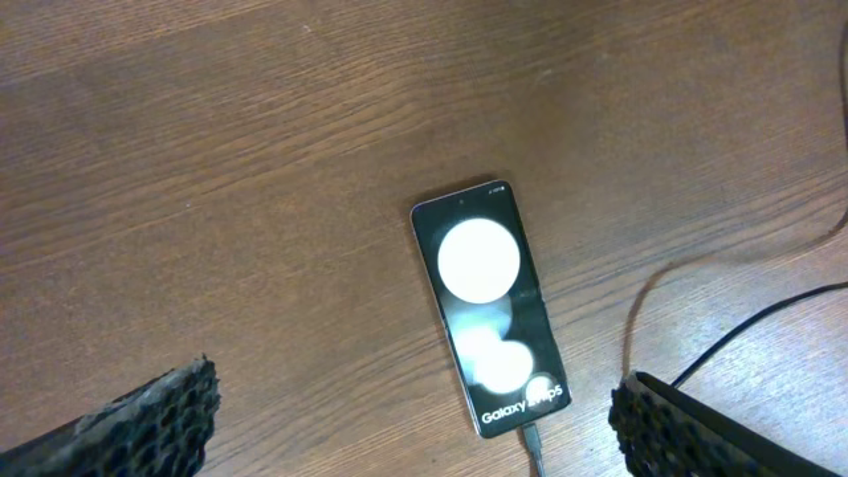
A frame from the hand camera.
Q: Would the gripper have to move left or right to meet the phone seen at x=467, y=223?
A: With respect to the fingers, the phone seen at x=467, y=223 is located on the right.
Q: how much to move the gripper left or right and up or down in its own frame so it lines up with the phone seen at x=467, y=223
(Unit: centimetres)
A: Aligning the claw with the phone seen at x=467, y=223 in the end effector's frame takes 2.8 cm to the right and 4.4 cm down.
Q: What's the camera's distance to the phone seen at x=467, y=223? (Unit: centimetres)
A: The scene depth at the phone seen at x=467, y=223 is 28.5 cm.
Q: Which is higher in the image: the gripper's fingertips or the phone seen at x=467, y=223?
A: In the image, the phone seen at x=467, y=223 appears higher than the gripper's fingertips.
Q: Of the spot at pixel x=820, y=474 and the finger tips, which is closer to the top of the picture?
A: The finger tips are closer to the top edge than the spot at pixel x=820, y=474.
